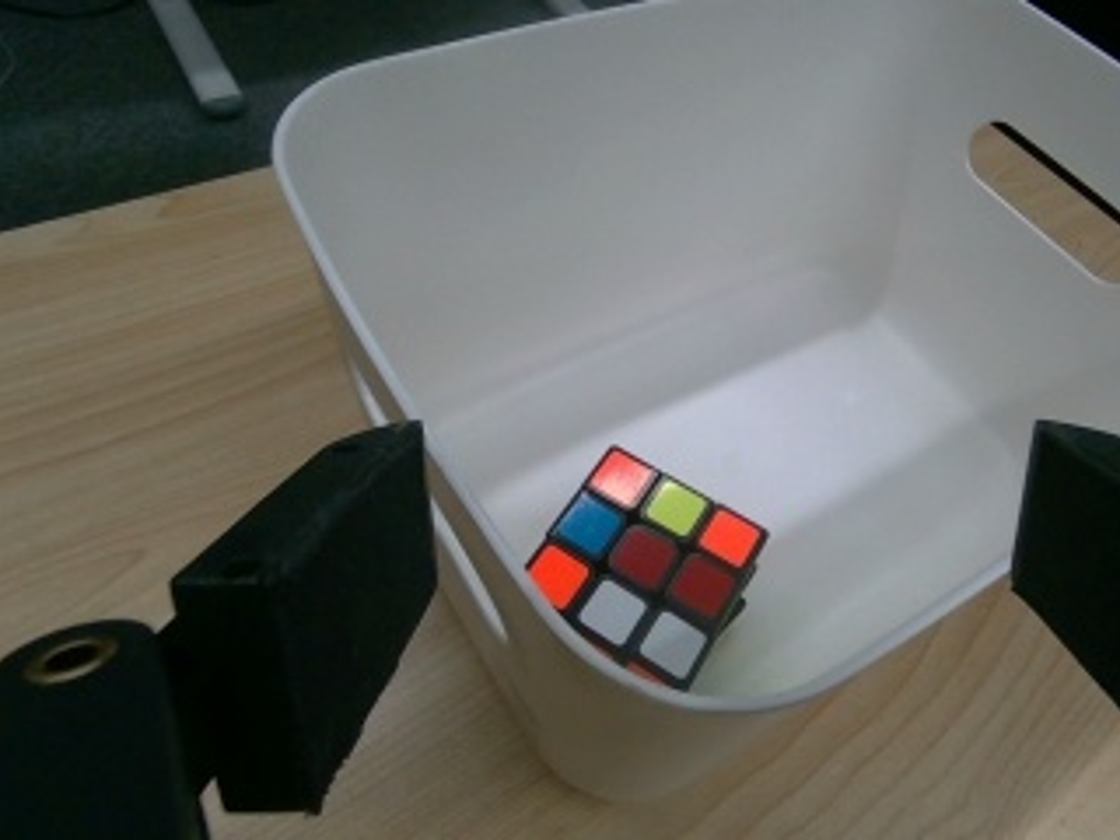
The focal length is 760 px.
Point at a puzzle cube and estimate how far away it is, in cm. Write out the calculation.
Pixel: (649, 565)
Edges: (560, 516), (731, 619)
Span in the image = sqrt((731 - 560)^2 + (619 - 516)^2) = 200 px
True span: about 5.7 cm
Distance from the camera = focal length * true span / span in the image = 760 * 5.7 / 200 = 21.7 cm
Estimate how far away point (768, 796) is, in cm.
24.8
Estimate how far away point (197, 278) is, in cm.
32.6
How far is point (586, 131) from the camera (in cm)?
24.5
